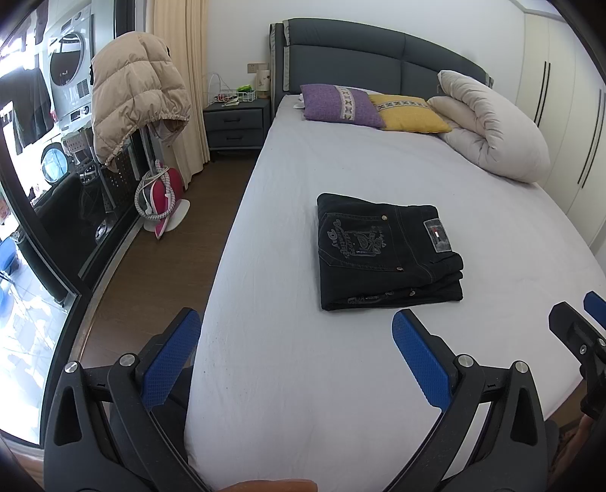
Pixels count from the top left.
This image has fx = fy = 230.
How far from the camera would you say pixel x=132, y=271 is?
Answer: 108.7 centimetres
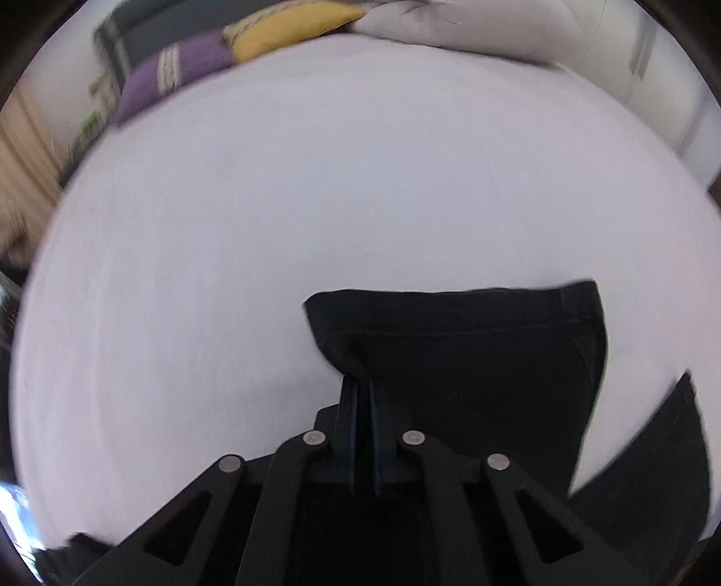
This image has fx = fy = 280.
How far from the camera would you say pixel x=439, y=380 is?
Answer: 15.4 centimetres
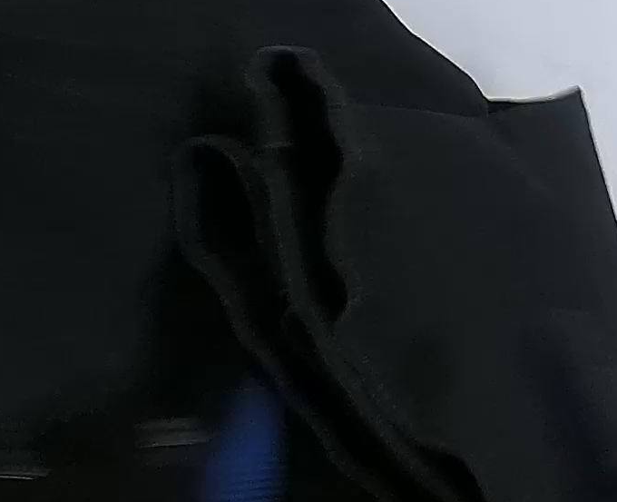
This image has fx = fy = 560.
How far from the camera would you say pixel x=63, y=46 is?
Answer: 12.4 centimetres
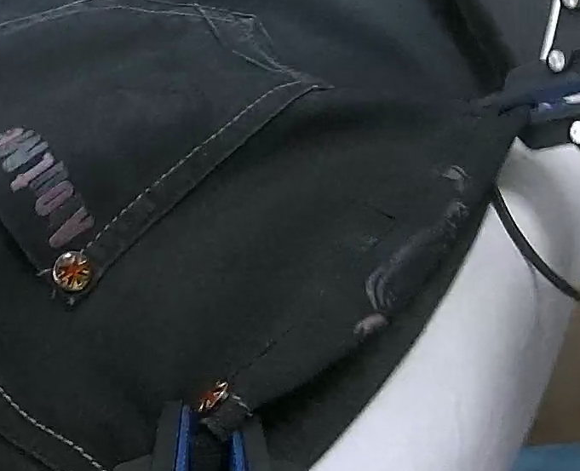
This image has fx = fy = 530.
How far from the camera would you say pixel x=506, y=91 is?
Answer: 22.9 centimetres
